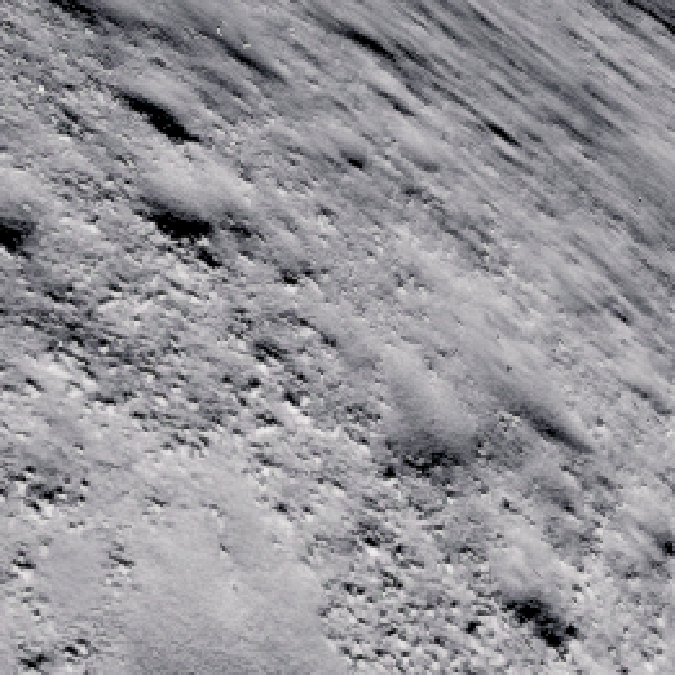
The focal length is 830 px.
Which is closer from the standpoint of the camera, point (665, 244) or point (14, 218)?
point (14, 218)

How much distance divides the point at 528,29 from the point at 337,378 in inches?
572

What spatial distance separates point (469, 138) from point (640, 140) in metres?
8.18

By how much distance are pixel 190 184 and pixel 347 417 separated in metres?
1.87

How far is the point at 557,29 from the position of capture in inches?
785

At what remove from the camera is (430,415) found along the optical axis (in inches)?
230

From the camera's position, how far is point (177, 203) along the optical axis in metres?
5.25

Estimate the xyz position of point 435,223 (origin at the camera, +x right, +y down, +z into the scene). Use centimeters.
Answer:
(87, -107, 790)

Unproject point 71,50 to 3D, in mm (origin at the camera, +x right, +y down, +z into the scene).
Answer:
(-1857, -1990, 5452)

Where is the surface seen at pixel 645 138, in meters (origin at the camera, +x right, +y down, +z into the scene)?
(6.04, -4.04, 17.53)

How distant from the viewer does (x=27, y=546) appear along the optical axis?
3.17m

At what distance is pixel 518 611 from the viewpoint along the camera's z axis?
528cm

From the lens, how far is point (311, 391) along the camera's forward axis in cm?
506

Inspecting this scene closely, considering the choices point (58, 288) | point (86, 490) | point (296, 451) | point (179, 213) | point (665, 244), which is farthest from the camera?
point (665, 244)

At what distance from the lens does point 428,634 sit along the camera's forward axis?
15.1 feet

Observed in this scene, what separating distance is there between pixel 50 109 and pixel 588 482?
194 inches

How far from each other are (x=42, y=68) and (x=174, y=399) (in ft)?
8.19

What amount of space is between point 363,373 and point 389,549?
125 cm

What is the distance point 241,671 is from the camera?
3602mm

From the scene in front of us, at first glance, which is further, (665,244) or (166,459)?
(665,244)

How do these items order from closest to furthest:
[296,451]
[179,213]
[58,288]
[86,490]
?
[86,490]
[58,288]
[296,451]
[179,213]

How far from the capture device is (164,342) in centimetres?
441

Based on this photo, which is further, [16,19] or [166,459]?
[16,19]
